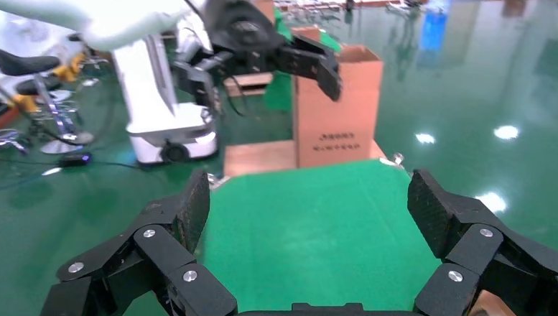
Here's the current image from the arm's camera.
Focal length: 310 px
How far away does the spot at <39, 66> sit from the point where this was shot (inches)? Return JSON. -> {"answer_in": 50.2}
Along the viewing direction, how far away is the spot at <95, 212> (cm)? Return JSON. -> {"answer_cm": 85.9}
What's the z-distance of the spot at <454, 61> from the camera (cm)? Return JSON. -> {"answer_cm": 180.2}
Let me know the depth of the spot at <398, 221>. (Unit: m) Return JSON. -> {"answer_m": 0.635}
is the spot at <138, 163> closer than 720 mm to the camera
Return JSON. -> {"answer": false}
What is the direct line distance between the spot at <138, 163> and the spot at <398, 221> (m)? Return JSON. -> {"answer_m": 0.843}
